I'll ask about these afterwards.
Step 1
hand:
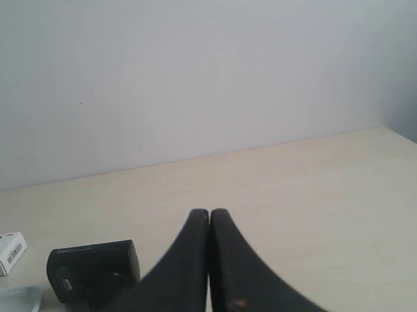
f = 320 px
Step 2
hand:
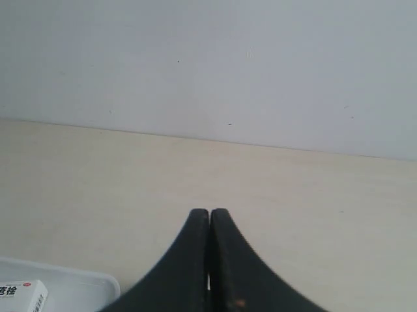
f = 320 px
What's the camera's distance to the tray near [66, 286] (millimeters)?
Approx. 423 millimeters
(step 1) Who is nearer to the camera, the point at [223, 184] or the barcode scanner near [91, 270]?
The barcode scanner near [91, 270]
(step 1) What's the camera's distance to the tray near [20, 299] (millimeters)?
Approx. 414 millimeters
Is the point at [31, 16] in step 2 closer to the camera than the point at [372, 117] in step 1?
Yes
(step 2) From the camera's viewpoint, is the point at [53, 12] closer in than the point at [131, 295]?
No
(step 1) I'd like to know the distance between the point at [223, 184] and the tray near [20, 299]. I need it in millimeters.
Approx. 349 millimeters
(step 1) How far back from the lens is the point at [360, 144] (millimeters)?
Approx. 660 millimeters
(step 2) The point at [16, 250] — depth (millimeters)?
Approx. 470 millimeters
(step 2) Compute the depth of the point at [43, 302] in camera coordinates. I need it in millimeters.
Approx. 405 millimeters
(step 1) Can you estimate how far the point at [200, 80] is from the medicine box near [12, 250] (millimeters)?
Approx. 435 millimeters
